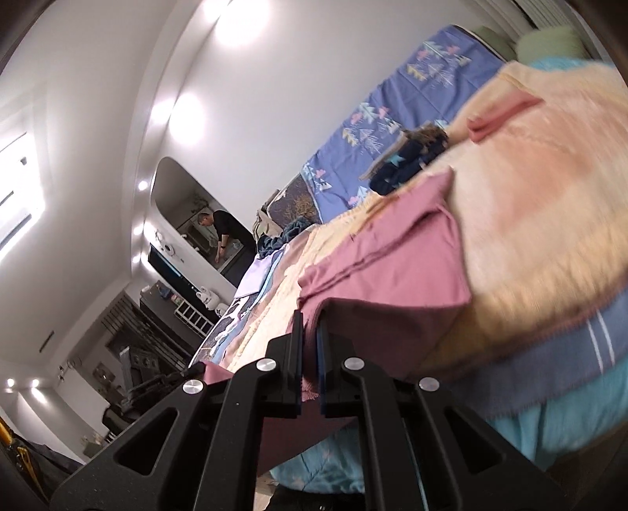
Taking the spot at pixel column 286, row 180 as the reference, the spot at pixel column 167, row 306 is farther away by 2.11m.
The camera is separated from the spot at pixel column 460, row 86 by 0.81m.
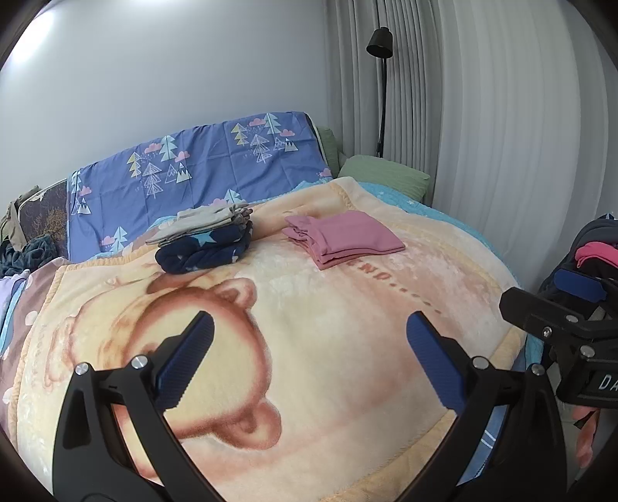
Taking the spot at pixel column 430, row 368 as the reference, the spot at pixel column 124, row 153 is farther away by 0.80m.
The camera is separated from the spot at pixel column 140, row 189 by 0.92m.
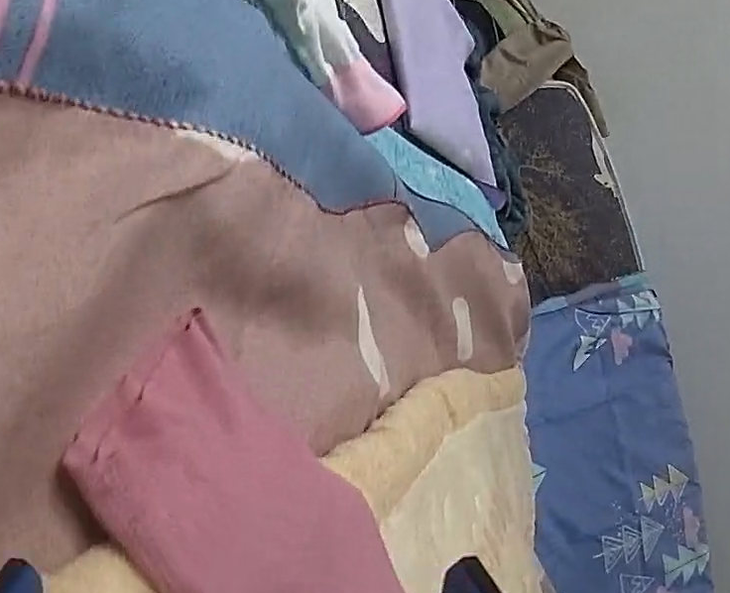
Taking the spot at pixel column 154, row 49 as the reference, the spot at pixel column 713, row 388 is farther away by 1.12m.
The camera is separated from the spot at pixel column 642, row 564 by 1.16m.
